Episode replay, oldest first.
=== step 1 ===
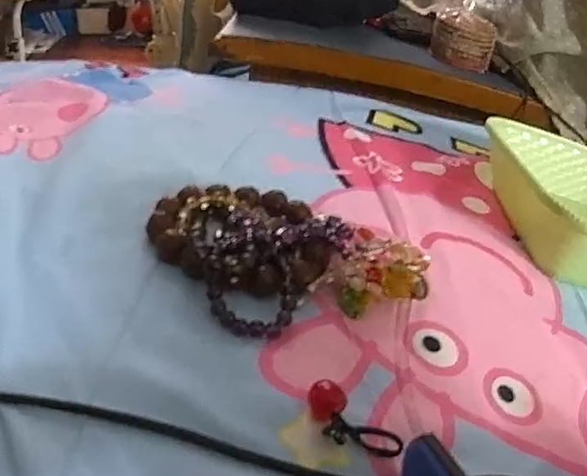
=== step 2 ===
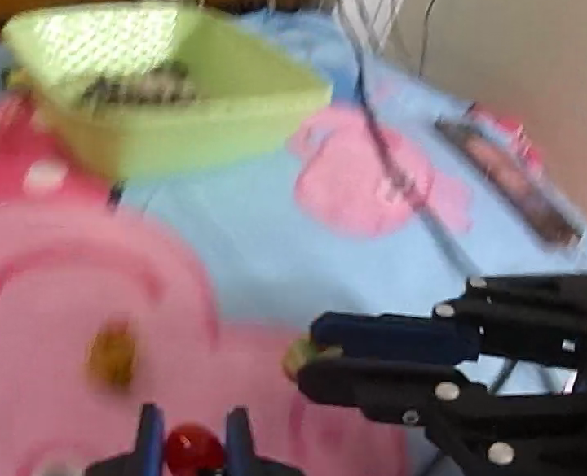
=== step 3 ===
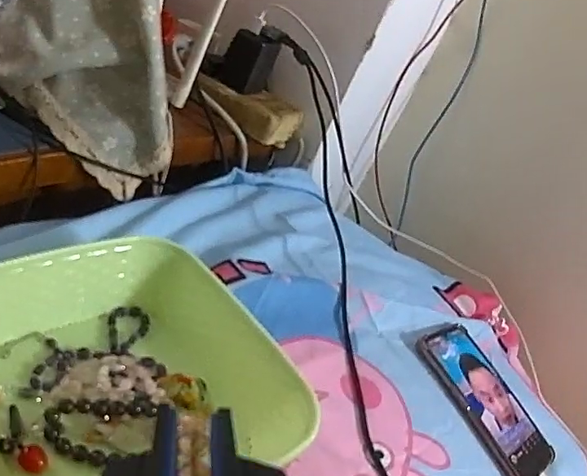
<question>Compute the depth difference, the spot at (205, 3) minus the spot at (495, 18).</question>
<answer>It's 8.4 centimetres deeper.</answer>
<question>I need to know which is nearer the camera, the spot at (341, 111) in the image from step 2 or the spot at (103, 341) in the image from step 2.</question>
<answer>The closer one is the spot at (103, 341) in the image from step 2.</answer>
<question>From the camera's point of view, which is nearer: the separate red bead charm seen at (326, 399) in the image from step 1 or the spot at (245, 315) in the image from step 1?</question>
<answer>The separate red bead charm seen at (326, 399) in the image from step 1 is closer to the camera.</answer>
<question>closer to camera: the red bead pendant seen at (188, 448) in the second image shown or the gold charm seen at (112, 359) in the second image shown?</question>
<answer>The red bead pendant is closer.</answer>
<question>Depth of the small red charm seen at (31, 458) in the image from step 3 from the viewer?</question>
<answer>Approximately 20.4 centimetres.</answer>
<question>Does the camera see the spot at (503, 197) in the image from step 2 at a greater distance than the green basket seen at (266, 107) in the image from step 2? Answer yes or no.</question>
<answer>Yes</answer>
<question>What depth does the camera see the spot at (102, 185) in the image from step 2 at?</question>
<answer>25.0 centimetres.</answer>
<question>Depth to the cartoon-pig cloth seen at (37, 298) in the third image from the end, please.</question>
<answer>About 21.2 centimetres from the camera.</answer>
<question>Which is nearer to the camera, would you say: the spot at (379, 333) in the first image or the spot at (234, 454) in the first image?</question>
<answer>The spot at (234, 454) in the first image is nearer.</answer>
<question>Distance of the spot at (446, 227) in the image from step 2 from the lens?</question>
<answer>Approximately 33.7 centimetres.</answer>
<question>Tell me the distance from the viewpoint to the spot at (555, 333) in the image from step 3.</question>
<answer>It's 55.1 centimetres away.</answer>
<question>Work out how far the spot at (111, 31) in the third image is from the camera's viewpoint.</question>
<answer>I'd estimate 34.1 centimetres.</answer>
